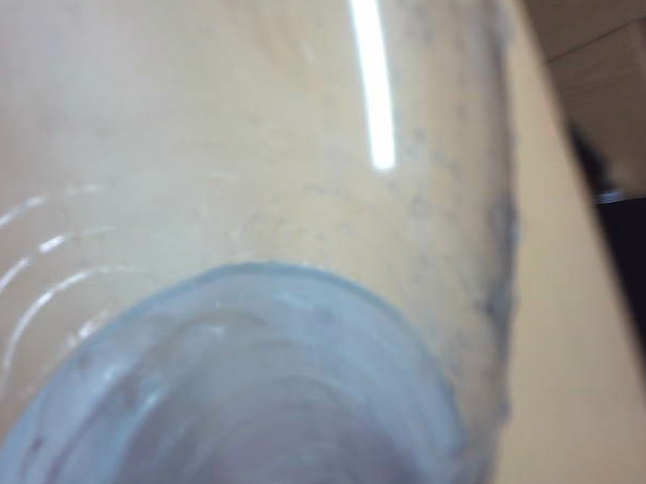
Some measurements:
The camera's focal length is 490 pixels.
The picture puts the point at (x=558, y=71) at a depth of 46 inches.
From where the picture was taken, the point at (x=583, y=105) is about 46 inches away.
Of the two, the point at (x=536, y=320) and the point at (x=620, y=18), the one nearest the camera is the point at (x=536, y=320).
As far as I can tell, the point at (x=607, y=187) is 48 inches from the camera.
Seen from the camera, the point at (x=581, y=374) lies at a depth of 21 inches.
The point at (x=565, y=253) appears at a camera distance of 22 inches.
